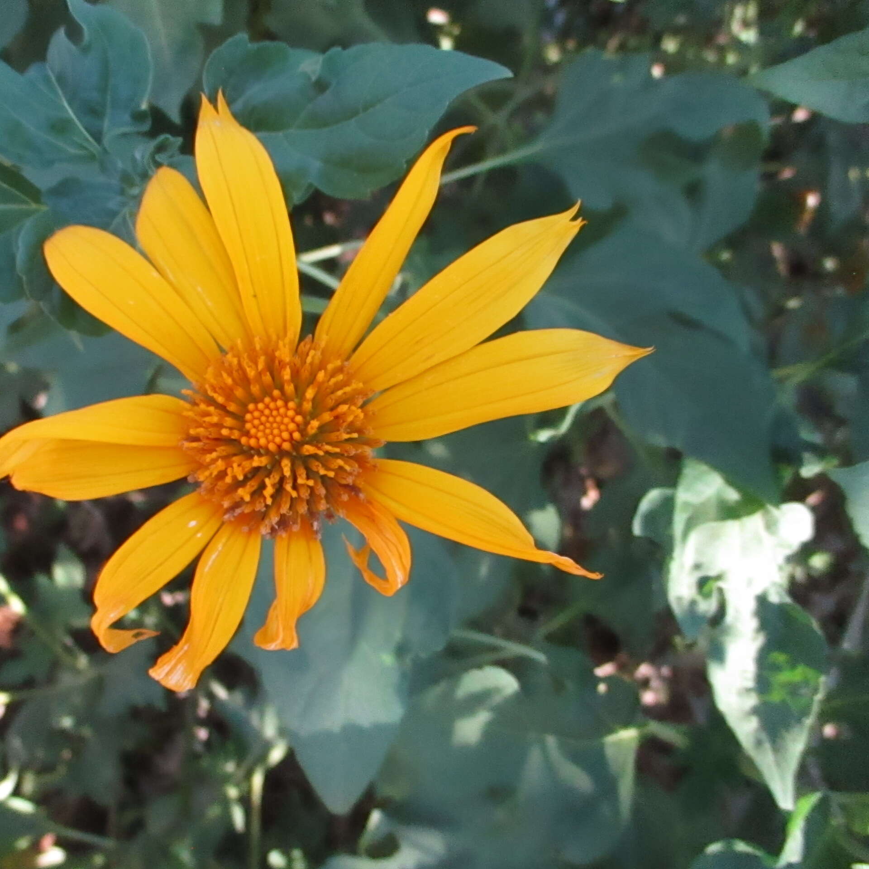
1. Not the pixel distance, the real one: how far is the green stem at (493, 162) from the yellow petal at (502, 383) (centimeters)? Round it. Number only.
7
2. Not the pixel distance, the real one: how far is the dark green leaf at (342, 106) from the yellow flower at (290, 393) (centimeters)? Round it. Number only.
5
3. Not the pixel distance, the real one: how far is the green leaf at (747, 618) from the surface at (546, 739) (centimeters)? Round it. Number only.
5
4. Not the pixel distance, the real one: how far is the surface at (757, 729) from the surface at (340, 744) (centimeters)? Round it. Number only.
8
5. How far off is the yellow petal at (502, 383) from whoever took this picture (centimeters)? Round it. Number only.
18
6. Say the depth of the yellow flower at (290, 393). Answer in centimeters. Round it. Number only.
20
